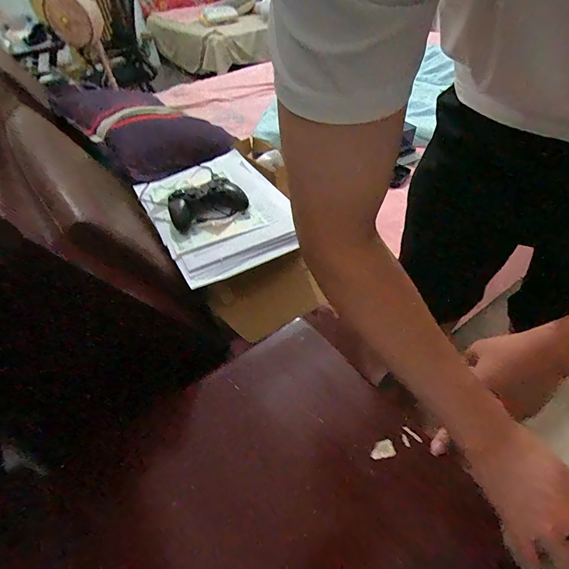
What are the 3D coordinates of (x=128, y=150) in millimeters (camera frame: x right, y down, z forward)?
(-423, -363, 966)

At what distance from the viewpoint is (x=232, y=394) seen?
22.04 inches

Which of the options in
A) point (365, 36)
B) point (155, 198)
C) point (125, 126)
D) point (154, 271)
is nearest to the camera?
point (365, 36)

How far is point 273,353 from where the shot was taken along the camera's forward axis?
598 mm

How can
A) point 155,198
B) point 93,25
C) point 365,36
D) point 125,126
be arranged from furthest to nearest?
point 93,25 > point 125,126 > point 155,198 > point 365,36

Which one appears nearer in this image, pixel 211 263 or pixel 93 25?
pixel 211 263

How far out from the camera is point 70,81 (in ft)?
5.571

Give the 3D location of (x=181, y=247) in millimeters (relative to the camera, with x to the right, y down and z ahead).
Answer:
(-184, -67, 639)

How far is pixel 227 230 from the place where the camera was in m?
0.669

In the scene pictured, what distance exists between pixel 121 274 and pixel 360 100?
0.452m

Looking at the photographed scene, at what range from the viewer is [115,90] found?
2.189 m

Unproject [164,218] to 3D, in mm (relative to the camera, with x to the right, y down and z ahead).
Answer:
(-236, -130, 699)

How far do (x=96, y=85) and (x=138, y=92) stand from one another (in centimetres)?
45.7

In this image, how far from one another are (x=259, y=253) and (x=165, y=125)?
70.8 cm

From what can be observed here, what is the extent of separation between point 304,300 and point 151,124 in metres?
0.685

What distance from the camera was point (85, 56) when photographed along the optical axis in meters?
2.135

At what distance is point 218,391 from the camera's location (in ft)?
1.830

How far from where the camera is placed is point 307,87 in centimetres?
23.1

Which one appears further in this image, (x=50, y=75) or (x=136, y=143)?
(x=50, y=75)

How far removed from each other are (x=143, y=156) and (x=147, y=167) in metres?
0.044

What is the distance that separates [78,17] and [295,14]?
8.685 ft

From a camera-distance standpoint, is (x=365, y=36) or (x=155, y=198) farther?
(x=155, y=198)

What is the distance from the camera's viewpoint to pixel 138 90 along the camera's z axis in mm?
2471
